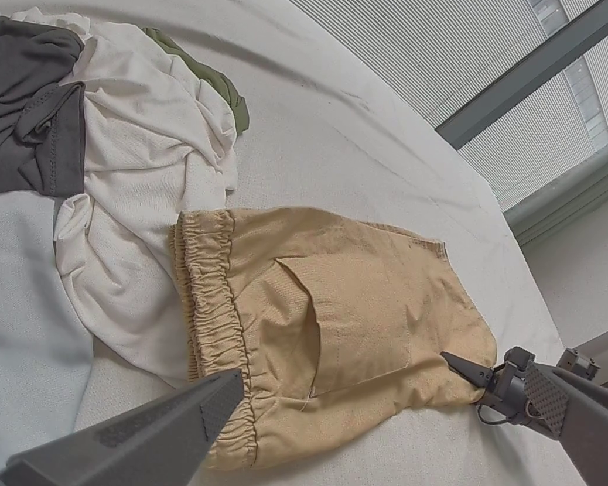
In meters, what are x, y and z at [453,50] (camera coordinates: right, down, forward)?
(0.604, -0.833, 1.033)

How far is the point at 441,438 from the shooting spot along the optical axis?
0.950 feet

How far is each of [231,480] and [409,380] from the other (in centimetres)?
19.6

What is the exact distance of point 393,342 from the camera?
25.6cm

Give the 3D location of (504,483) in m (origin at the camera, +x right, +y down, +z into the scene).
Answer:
(0.248, 0.342, 0.290)

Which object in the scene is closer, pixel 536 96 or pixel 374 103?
pixel 374 103

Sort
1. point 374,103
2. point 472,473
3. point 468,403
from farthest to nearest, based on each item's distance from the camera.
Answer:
point 374,103 > point 468,403 > point 472,473

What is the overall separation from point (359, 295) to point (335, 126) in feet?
1.19

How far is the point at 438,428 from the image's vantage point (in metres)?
0.30

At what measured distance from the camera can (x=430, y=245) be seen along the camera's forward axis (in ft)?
1.61

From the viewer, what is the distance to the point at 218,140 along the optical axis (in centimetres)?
28.2

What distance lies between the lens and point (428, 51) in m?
1.05

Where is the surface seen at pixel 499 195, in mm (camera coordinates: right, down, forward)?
(1143, -276, 1516)

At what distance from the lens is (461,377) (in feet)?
1.10

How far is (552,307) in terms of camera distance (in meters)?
1.52

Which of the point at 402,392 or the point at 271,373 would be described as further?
the point at 402,392

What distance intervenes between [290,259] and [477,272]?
536 millimetres

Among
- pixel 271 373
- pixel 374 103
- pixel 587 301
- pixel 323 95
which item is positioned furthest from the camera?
pixel 587 301

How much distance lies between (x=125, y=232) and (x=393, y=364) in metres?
0.23

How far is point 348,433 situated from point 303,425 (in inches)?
2.06

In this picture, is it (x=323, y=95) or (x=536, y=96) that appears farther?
(x=536, y=96)

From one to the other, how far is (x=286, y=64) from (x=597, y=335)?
7.012 ft

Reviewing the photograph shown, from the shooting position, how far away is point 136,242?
0.639ft
